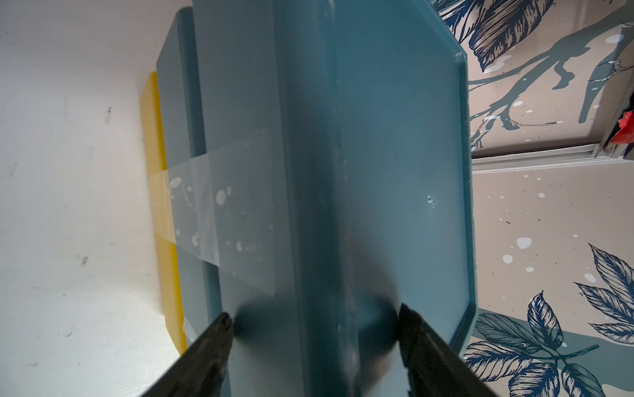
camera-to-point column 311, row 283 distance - 2.5 inches
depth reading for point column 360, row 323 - 3.0 inches
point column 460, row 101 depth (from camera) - 7.0 inches
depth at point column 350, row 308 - 2.7 inches
